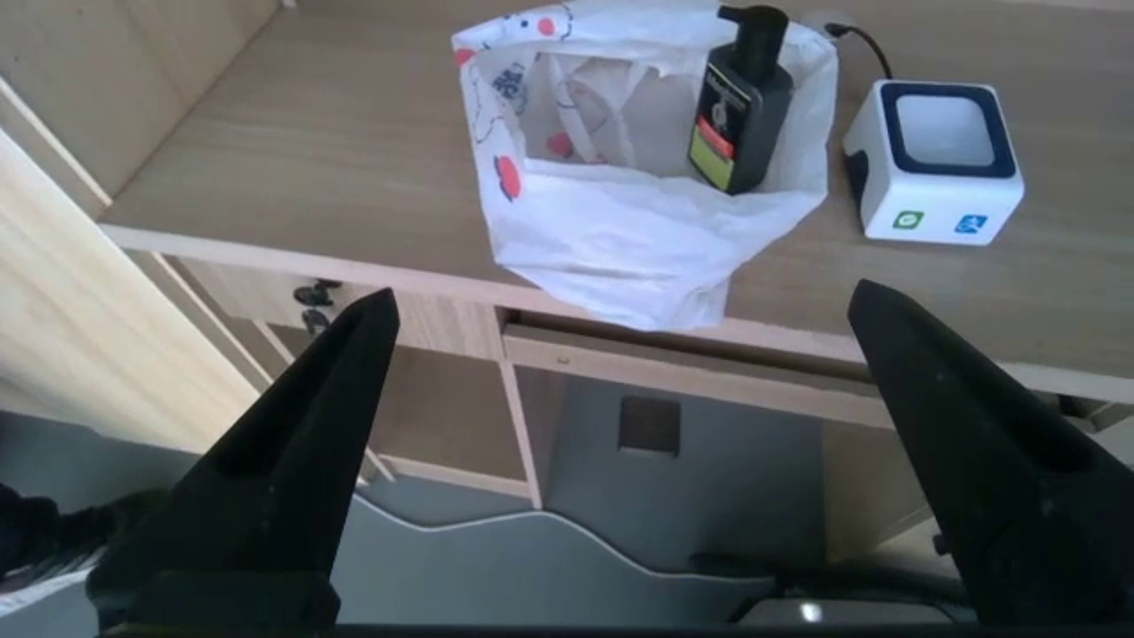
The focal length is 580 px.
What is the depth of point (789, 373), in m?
0.51
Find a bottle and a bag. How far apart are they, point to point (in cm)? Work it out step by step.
Bottle: at (746, 89), depth ≈ 40.0 cm
Bag: at (615, 231), depth ≈ 35.5 cm
Difference across the image ≈ 14.3 cm
Depth difference = 40.0 − 35.5 = 4.5 cm
Total distance = √(difference across the image² + depth difference²) = √(14.3² + 4.5²) = 15.0 cm
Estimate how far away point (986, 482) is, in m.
0.09
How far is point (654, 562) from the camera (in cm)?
100.2
